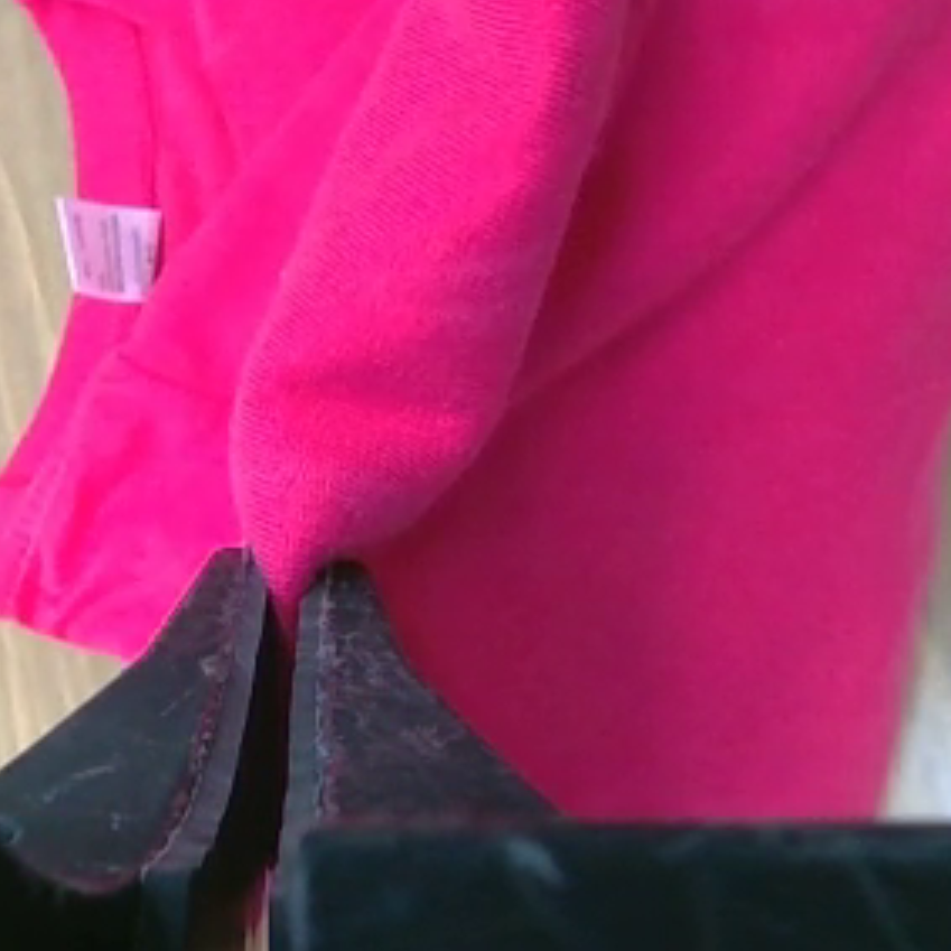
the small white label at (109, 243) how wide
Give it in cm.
~2.5 centimeters
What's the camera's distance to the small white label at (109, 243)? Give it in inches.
~13.6 inches
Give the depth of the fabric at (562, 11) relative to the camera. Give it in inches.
~4.8 inches
